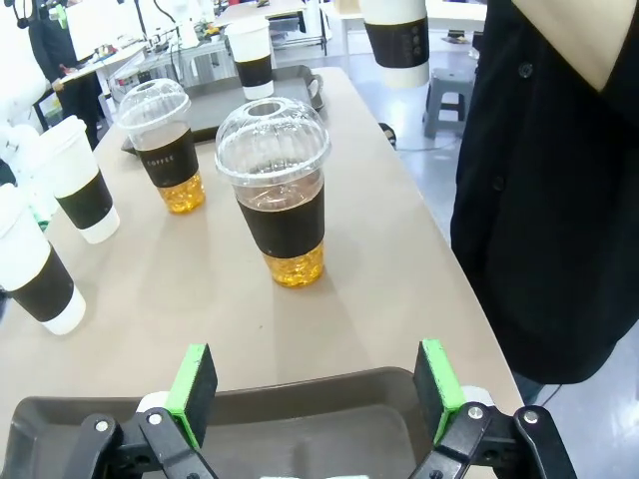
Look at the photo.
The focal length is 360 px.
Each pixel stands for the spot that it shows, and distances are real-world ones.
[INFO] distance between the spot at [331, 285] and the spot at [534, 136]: 9.5 inches
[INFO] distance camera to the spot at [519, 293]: 13.8 inches
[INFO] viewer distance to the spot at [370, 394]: 10.2 inches
